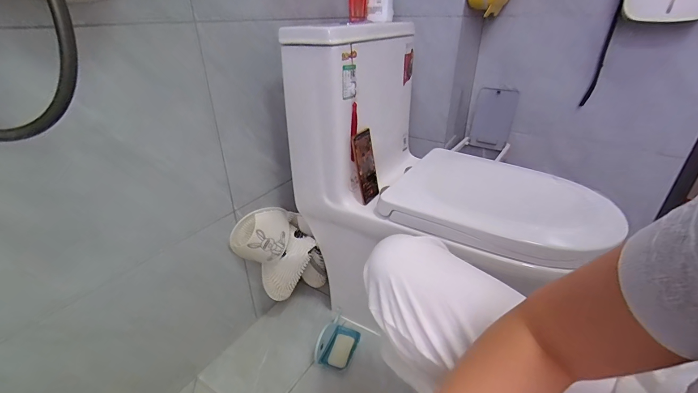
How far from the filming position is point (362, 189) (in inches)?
30.41

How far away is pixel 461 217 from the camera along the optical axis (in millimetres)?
651

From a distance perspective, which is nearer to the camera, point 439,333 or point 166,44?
point 439,333

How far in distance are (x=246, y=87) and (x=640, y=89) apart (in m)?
1.210

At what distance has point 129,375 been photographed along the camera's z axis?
675mm

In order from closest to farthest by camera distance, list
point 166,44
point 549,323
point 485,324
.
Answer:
point 549,323
point 485,324
point 166,44

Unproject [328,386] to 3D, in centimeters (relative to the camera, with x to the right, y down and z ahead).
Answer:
(-5.2, 47.1, 82.2)

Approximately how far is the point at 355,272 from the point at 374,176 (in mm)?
283

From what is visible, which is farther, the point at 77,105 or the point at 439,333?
the point at 77,105

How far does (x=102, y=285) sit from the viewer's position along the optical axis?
600mm

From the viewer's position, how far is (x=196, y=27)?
61.5 centimetres

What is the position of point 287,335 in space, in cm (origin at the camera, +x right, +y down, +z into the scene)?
(-17.2, 39.1, 93.2)

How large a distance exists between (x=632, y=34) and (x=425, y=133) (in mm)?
638

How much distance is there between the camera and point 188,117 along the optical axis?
63.7 centimetres

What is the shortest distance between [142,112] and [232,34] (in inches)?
9.63

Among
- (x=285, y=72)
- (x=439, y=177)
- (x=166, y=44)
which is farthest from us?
(x=439, y=177)

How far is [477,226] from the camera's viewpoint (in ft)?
2.068

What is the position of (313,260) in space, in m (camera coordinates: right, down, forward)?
(-0.098, 0.178, 0.925)

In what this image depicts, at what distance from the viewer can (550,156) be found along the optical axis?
1.313 m

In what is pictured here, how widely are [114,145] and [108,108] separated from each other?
5.9 cm

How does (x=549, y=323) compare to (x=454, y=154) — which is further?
(x=454, y=154)

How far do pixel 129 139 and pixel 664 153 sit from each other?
1.639 metres

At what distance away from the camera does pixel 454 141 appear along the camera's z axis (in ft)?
4.640
